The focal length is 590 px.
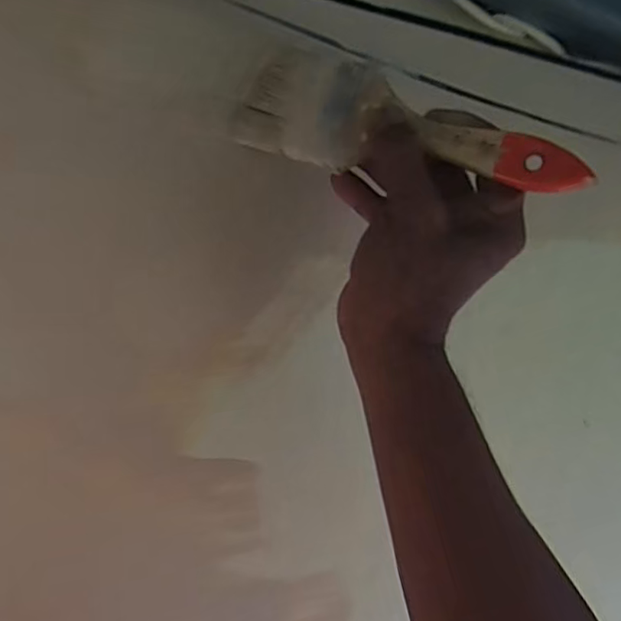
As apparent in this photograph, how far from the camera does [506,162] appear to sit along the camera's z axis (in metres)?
0.300

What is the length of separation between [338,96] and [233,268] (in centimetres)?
12.6

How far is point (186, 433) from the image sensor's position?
1.258 ft

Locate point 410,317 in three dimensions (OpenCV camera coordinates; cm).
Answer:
(5.0, 0.3, 29.5)

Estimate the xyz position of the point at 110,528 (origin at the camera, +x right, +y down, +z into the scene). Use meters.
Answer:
(-0.124, 0.135, 0.364)

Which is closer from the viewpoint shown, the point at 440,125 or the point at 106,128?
the point at 440,125

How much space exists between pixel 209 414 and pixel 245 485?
0.054 m

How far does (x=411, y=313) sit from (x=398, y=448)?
73 millimetres

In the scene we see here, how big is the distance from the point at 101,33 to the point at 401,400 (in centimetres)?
26.5

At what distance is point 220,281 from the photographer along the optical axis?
1.267 ft

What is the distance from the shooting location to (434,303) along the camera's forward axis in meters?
0.296

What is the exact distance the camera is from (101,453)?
1.207 feet

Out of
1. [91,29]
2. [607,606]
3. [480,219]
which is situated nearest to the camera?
[480,219]

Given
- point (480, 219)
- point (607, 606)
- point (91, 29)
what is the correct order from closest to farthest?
point (480, 219)
point (91, 29)
point (607, 606)

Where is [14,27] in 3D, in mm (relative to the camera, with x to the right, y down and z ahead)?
(-160, -153, 318)

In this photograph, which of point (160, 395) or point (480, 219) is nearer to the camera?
point (480, 219)

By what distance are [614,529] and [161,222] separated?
0.961m

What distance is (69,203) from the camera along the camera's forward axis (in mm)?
356

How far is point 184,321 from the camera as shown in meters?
0.385

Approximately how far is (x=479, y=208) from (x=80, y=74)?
238mm

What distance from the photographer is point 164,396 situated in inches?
15.04

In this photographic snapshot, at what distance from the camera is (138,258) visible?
0.375m

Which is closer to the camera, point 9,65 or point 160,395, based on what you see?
point 9,65
